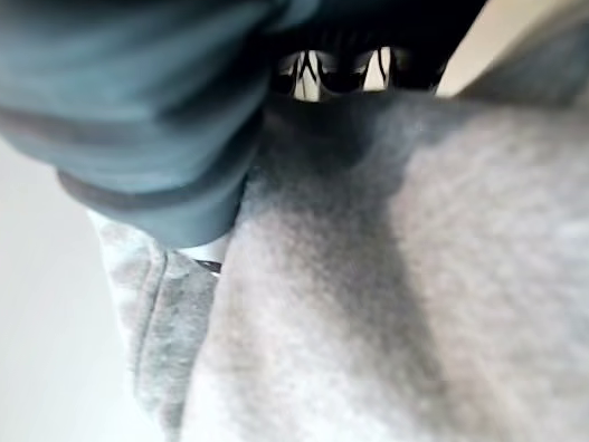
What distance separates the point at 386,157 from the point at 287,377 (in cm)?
4.4

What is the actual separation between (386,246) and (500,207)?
0.018 m

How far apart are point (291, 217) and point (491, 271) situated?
3.5 centimetres

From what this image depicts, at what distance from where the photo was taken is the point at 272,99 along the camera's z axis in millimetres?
84

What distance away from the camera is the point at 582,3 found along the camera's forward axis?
86 mm

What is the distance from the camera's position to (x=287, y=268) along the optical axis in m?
0.067

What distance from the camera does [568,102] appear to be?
59 millimetres

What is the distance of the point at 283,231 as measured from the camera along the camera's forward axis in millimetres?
70

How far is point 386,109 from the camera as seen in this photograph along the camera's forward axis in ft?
0.228

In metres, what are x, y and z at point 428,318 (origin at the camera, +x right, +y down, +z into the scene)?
(0.021, 0.015, 0.057)

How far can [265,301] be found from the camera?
67mm

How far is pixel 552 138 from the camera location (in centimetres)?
5.4

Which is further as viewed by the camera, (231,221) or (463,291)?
(231,221)

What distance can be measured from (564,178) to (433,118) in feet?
0.069

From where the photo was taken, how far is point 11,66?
4.0 centimetres

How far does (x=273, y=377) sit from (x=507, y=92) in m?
0.066

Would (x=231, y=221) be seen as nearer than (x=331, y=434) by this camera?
No

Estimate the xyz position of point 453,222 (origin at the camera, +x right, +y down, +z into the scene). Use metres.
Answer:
(0.025, 0.000, 0.058)

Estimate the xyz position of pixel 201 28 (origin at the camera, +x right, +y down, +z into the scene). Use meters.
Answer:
(-0.011, -0.023, 0.042)
